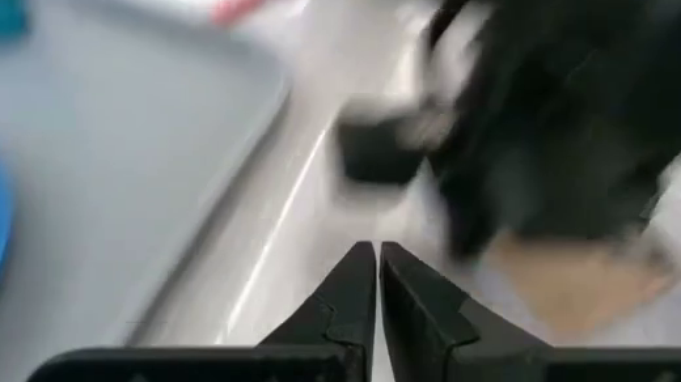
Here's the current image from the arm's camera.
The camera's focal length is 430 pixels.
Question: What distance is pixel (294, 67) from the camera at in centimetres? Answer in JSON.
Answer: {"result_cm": 40.9}

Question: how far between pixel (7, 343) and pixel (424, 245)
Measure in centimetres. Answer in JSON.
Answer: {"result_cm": 25.4}

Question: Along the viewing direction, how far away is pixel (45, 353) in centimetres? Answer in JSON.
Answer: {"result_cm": 22.7}

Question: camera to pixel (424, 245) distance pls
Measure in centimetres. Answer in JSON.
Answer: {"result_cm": 29.8}

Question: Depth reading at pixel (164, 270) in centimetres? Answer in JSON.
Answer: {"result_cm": 26.3}

